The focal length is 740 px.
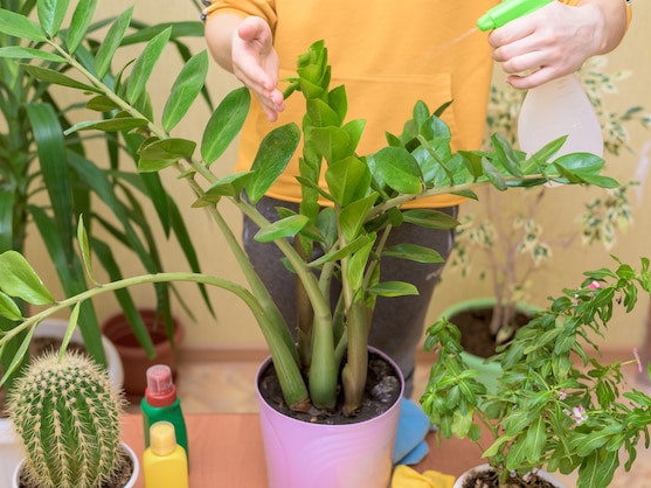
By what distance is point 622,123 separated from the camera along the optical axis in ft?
6.64

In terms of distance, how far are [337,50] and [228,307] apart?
1324 mm

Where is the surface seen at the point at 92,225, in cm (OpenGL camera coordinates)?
(-65, 5, -208)

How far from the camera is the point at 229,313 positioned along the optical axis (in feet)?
7.34

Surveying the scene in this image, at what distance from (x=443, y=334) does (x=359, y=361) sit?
10 cm

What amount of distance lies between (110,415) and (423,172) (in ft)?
1.39

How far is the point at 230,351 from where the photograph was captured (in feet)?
7.52

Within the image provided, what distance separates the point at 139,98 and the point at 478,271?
62.6 inches

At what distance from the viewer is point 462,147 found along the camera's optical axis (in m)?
1.09

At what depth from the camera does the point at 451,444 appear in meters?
1.04

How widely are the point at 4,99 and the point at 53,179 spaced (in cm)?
28

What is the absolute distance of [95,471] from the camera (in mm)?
792

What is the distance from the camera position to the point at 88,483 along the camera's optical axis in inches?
31.4

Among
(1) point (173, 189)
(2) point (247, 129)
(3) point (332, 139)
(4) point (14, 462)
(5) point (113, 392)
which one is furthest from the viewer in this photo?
(1) point (173, 189)

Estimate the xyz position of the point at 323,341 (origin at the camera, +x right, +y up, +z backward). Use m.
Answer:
(0.00, -0.11, -0.83)

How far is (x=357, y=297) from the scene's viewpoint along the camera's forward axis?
780 millimetres

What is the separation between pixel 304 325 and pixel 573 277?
1519 mm

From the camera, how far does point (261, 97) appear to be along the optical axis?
0.80 metres

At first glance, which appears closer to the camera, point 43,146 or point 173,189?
point 43,146

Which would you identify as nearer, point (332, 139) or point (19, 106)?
point (332, 139)

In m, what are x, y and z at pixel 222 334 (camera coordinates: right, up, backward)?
(-0.32, -0.28, -2.27)

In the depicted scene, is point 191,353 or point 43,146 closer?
point 43,146

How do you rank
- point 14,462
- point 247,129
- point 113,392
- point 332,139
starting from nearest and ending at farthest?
point 332,139 → point 113,392 → point 247,129 → point 14,462
